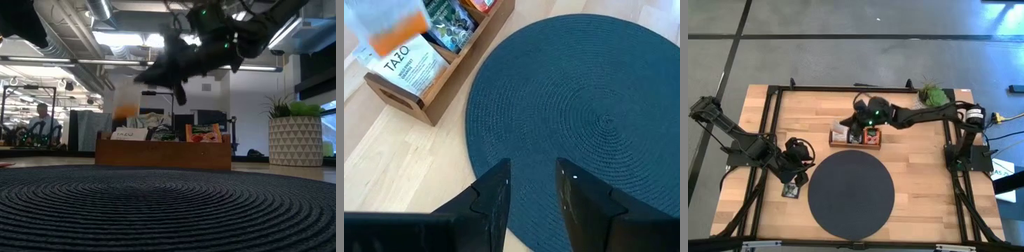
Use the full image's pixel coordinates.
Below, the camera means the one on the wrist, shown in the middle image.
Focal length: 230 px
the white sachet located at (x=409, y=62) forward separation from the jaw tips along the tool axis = 162mm
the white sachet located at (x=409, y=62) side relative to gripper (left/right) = Left
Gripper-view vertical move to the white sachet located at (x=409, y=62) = Up
